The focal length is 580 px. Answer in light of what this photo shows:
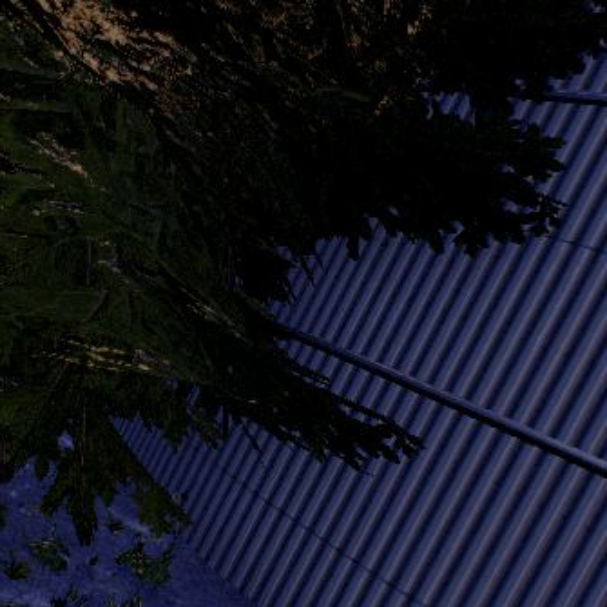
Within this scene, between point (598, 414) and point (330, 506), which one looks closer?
point (598, 414)

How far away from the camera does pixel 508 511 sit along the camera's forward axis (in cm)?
535

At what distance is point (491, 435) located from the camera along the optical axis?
5583 millimetres

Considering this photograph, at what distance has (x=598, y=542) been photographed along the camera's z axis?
5119 mm

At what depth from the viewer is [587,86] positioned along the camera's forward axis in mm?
6359

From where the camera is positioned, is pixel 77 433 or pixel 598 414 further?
pixel 598 414

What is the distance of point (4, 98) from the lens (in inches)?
143

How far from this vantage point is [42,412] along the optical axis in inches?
168

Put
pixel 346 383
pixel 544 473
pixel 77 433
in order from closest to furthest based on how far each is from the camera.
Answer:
1. pixel 77 433
2. pixel 544 473
3. pixel 346 383

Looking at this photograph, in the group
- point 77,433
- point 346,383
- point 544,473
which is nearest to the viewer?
point 77,433

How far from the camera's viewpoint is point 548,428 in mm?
5484

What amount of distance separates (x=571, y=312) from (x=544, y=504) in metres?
1.72

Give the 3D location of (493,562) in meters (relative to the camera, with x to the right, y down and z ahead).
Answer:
(1.64, 2.32, 5.26)

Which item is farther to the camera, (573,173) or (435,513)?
(573,173)

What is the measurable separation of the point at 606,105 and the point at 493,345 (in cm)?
242

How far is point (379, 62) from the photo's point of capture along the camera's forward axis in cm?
451

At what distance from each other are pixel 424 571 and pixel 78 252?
4.18 m

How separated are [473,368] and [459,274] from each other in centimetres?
98

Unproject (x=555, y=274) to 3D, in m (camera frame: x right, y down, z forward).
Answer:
(2.22, -0.21, 5.87)

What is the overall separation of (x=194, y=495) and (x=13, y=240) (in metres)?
4.01

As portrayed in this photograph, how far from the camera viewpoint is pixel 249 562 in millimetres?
5985

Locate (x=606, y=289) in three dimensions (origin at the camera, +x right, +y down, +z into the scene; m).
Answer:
(2.57, -0.07, 5.71)

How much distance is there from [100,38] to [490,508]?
4.87 metres
